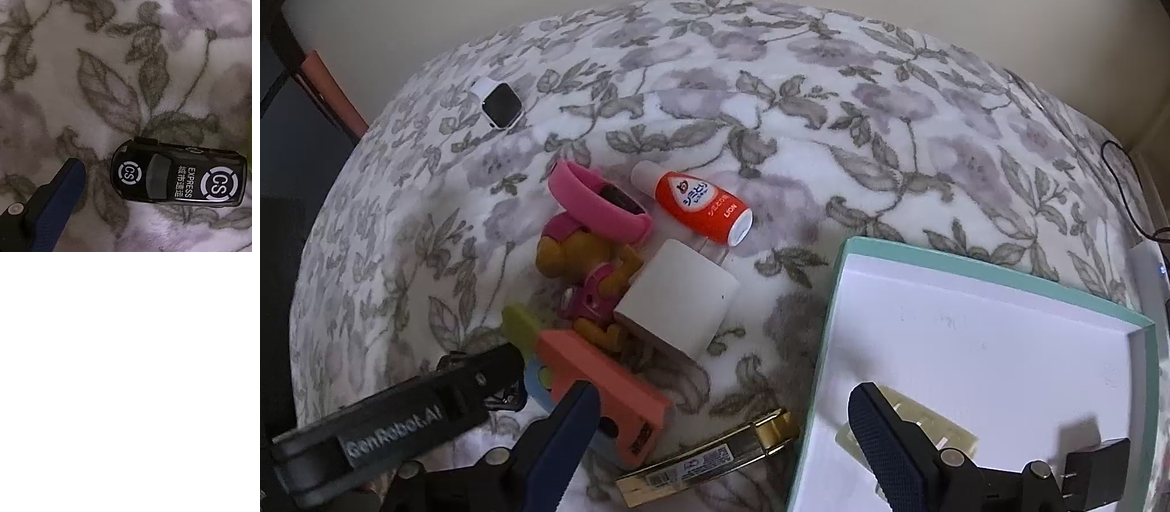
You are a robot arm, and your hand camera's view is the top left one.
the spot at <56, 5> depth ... 13.7cm
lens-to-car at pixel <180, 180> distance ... 10.5cm
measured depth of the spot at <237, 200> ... 10.1cm
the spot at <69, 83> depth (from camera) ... 13.3cm
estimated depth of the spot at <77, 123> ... 13.1cm
